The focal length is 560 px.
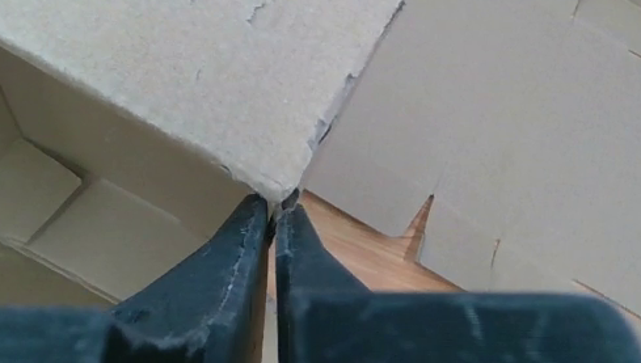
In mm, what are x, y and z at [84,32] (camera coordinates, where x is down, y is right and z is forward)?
(-35, -55, 126)

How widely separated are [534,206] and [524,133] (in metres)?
0.064

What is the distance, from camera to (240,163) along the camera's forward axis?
124 millimetres

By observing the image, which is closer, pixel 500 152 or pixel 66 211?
pixel 66 211

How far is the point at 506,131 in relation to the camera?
0.462m

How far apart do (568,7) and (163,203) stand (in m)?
0.426

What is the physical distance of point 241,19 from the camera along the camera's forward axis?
13.7 centimetres

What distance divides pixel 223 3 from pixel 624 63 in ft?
1.648

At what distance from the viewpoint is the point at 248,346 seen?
4.3 cm

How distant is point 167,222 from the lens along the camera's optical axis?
356 mm

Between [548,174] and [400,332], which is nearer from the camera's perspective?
[400,332]

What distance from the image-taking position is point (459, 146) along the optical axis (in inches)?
17.50

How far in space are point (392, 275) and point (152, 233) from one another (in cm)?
16.2

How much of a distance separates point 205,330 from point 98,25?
9.0cm

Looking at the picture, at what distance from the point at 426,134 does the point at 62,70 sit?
34.8 cm

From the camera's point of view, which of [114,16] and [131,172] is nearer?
[114,16]

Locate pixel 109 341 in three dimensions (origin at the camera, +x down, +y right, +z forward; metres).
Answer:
(0.011, -0.015, 0.039)

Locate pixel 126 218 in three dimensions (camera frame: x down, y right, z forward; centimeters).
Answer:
(2.3, -12.2, 34.9)

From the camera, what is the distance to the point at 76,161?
0.343m

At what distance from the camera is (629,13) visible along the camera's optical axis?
0.560m

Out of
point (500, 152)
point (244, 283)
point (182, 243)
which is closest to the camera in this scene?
point (244, 283)

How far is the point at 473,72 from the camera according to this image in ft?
1.564

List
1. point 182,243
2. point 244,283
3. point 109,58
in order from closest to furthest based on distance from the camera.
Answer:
1. point 244,283
2. point 109,58
3. point 182,243
